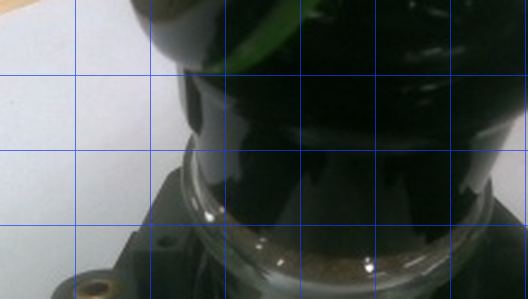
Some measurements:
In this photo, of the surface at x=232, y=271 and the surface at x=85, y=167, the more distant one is the surface at x=85, y=167.
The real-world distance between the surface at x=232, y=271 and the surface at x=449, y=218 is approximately 1.0 inches.
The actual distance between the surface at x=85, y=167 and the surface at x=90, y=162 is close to 0.1 inches.
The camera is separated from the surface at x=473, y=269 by 2.7 inches.
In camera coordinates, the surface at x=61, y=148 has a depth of 7.8 inches.
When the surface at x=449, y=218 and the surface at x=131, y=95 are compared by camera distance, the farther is the surface at x=131, y=95.
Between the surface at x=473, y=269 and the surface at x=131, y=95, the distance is 7.1 inches.
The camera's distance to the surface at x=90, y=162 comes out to 7.6 inches.
